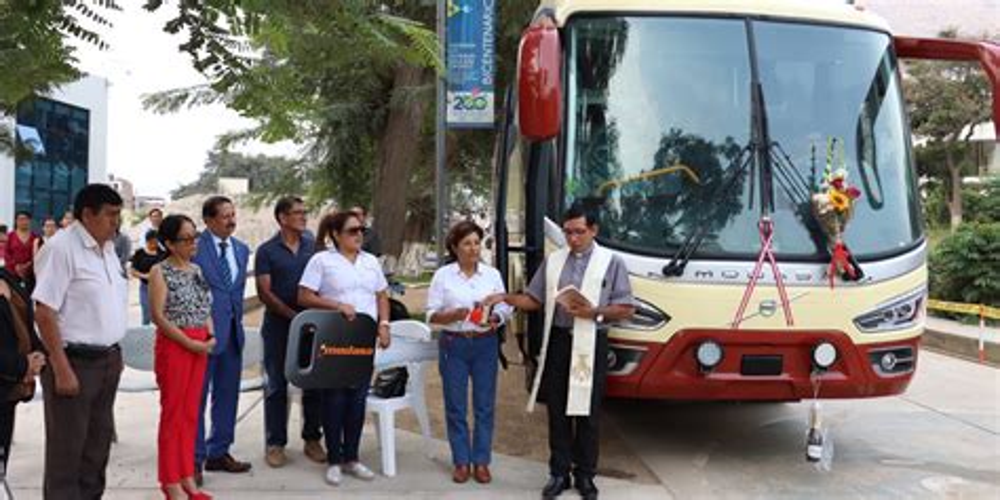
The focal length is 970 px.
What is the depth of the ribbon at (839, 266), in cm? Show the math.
Endpoints: (837, 239), (848, 280)
True span ≈ 24.7 cm
Apparent span = √((848 − 837)² + (280 − 239)²) = 42 px
Distance from the camera = focal length × true span ÷ apparent span = 970 × 24.7 ÷ 42 = 570.5 cm
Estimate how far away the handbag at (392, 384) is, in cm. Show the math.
Endpoints: (373, 382), (407, 382)
True span ≈ 22.1 cm
Apparent span = 407 − 373 = 34 px
Distance from the camera = focal length × true span ÷ apparent span = 970 × 22.1 ÷ 34 = 630.5 cm
